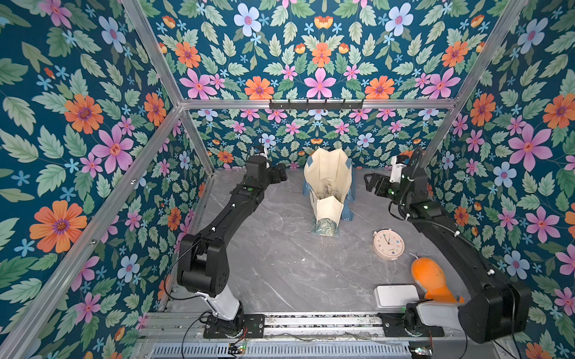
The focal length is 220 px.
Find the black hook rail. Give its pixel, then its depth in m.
(300, 106), 0.939 m
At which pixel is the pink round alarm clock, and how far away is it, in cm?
(388, 244), 92.5 cm
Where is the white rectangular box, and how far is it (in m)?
(387, 296), 0.785 m
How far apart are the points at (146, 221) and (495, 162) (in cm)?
127.5
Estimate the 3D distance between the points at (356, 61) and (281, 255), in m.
0.82
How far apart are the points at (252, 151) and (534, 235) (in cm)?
115.1
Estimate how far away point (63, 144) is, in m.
0.52
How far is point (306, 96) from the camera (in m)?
0.94
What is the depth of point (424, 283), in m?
0.78
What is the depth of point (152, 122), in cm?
81.9
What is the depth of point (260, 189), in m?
0.68
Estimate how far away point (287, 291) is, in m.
0.84
